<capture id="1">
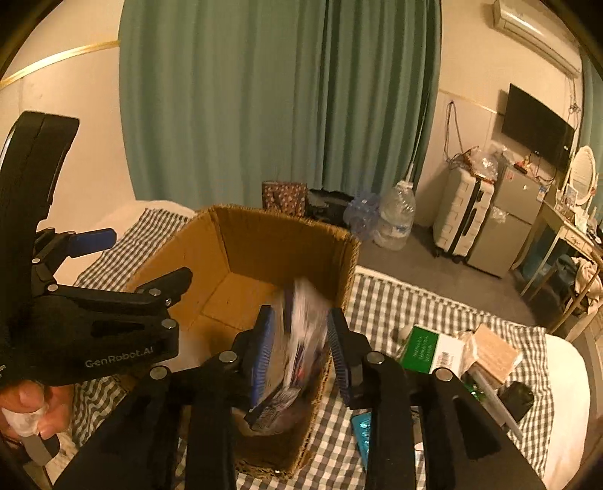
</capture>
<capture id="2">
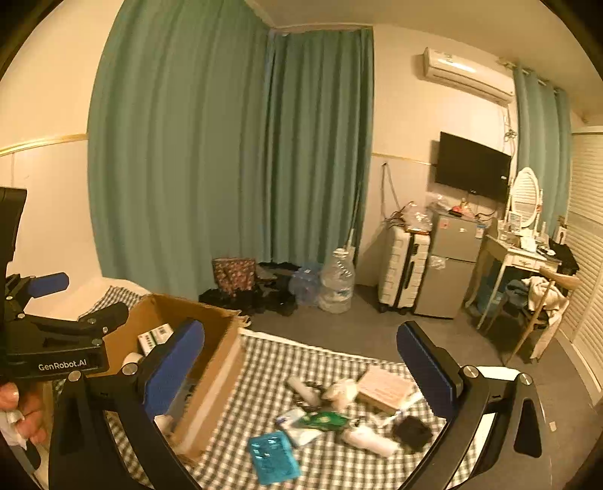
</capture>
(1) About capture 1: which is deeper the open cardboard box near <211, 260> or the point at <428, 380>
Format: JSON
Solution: {"value": "open cardboard box near <211, 260>"}
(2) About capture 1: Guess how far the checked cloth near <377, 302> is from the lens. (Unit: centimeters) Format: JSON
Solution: {"value_cm": 37.5}
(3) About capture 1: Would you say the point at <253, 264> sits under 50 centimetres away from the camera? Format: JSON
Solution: {"value": true}
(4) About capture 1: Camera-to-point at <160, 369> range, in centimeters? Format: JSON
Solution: {"value_cm": 6.5}
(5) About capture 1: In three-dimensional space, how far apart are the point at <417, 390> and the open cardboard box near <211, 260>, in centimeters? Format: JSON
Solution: {"value_cm": 35.0}
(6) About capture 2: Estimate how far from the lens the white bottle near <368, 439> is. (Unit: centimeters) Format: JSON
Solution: {"value_cm": 27.3}
